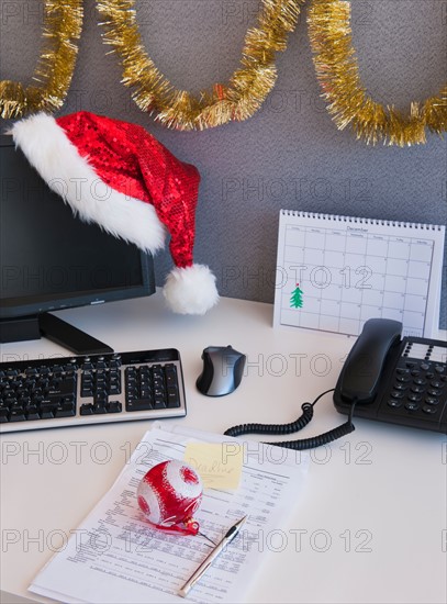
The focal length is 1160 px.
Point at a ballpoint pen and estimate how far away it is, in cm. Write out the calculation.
Position in the image: (211, 557)
Opposite edges: (180, 594), (246, 516)
Size in the image = sqrt((246 - 180)**2 + (594 - 516)**2) = 102 px
Physical size ~ 12.3 cm
Distance = focal length * physical size / size in the image = 1160 * 12.3 / 102 = 139.9 cm
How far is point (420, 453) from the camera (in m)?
1.593
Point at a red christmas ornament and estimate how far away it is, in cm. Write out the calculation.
Position in the image: (170, 496)
Opposite edges: (161, 462), (180, 532)
Size in the image = sqrt((180 - 161)**2 + (532 - 462)**2) = 73 px
Physical size ~ 8.9 cm
Distance = focal length * physical size / size in the image = 1160 * 8.9 / 73 = 141.4 cm
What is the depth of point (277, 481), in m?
1.525
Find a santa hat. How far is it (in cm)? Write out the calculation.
Position in the image: (123, 191)
Opposite edges: (37, 114), (218, 294)
Size in the image = sqrt((218 - 37)**2 + (294 - 114)**2) = 255 px
Physical size ~ 39.9 cm
Distance = focal length * physical size / size in the image = 1160 * 39.9 / 255 = 181.5 cm
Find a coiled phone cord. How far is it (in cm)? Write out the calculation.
Position in the image: (297, 427)
Opposite edges: (224, 434), (353, 425)
Size in the image = sqrt((353 - 224)**2 + (434 - 425)**2) = 129 px
Physical size ~ 18.0 cm
Distance = focal length * physical size / size in the image = 1160 * 18.0 / 129 = 161.9 cm
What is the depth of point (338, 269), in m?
1.895
